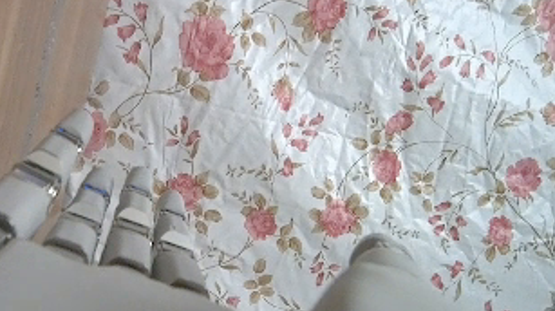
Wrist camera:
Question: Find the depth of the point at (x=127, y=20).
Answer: Depth: 51.4cm.

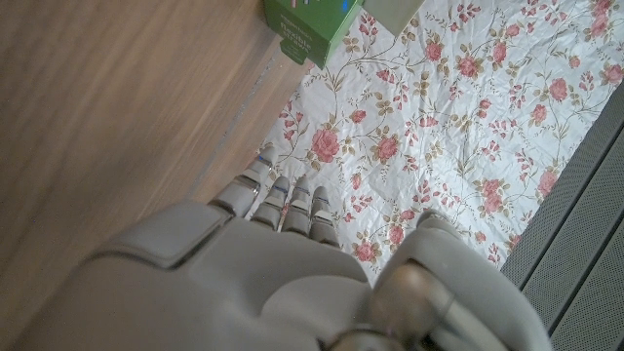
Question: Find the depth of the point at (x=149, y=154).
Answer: Depth: 18.5cm.

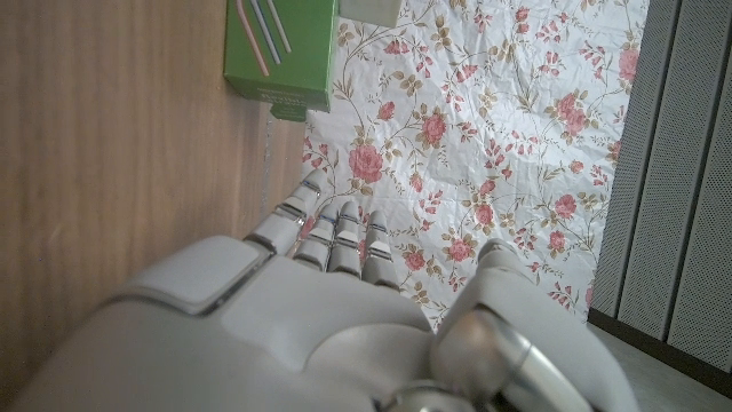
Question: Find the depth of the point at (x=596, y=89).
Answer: Depth: 64.3cm.

